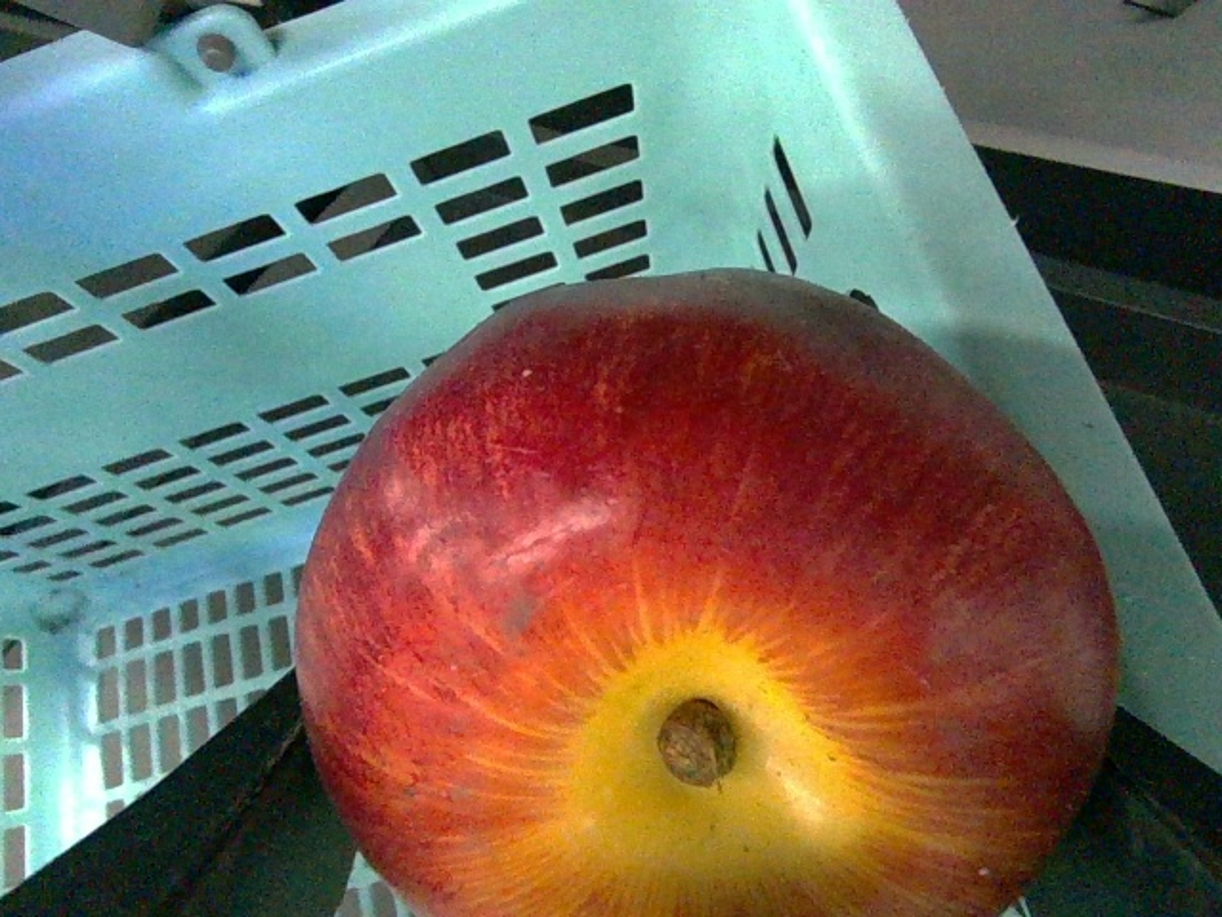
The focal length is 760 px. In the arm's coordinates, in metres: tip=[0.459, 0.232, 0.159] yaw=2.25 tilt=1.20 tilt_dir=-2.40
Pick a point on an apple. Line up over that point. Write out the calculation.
Apple: at (707, 612)
Going straight down, the gripper lands at: (671, 638)
Offset right in the image ≈ 0.005 m
Offset up in the image ≈ -0.017 m (measured in the arm's xy plane; from this camera angle, the point appears above the landing spot)
Image right, in the arm's axes = (cos(yaw), sin(yaw)) = (cos(2.25), sin(2.25)) = (-0.628, 0.778)
Image up, in the arm's axes = (-sin(yaw), cos(yaw)) = (-0.778, -0.628)
Move = offset right * image right + offset up * image up = 0.005 * (-0.628, 0.778) + (-0.017) * (-0.778, -0.628) = (0.010, 0.015) m
New position = tip + move = (0.459, 0.232) + (0.010, 0.015) = (0.469, 0.247) m
Length of the move = sqrt(0.010^2 + 0.015^2) = 0.018 m
Lined up to begin with (within 0.02 m)? 0.018 < 0.02, so yes
